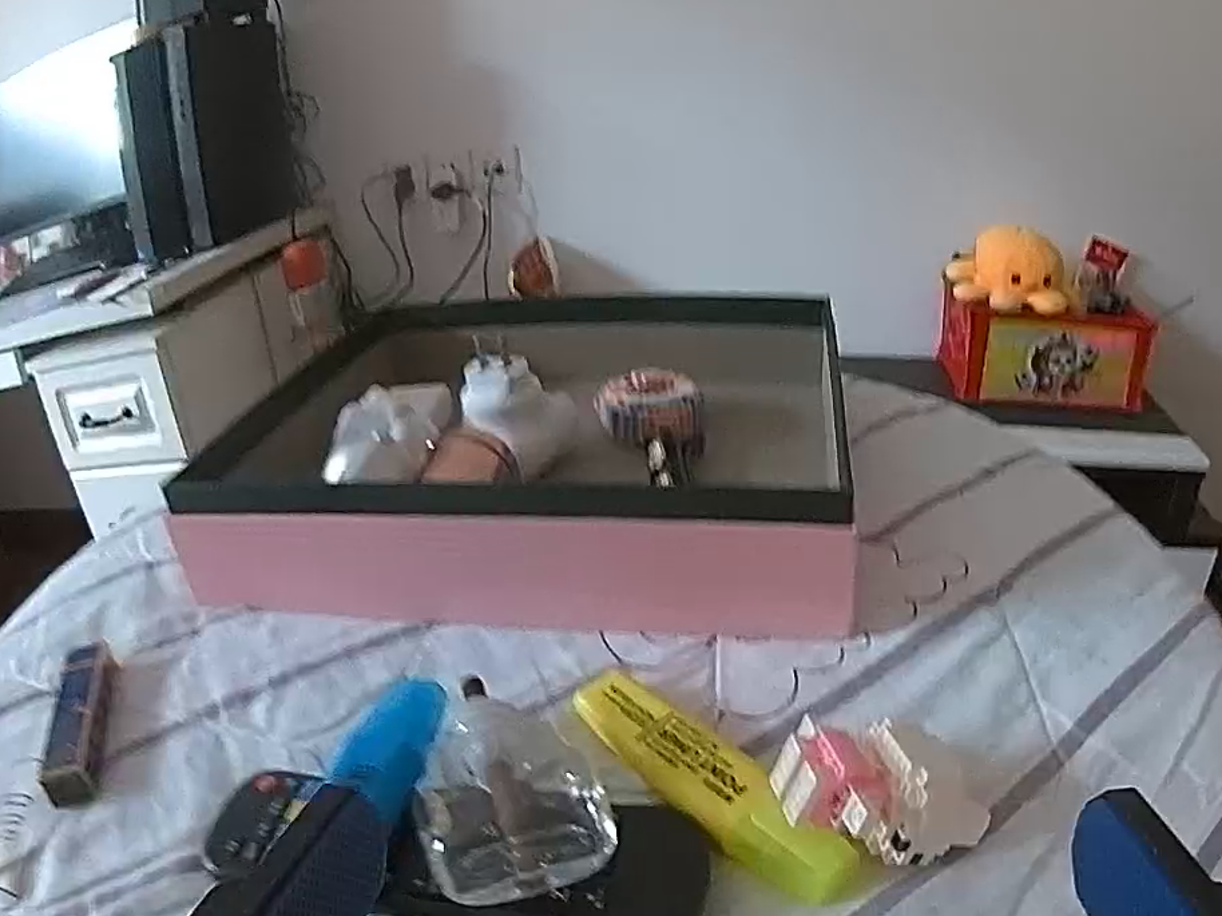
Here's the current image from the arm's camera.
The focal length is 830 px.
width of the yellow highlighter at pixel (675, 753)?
0.9 inches
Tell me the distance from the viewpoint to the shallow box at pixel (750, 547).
10.7 inches
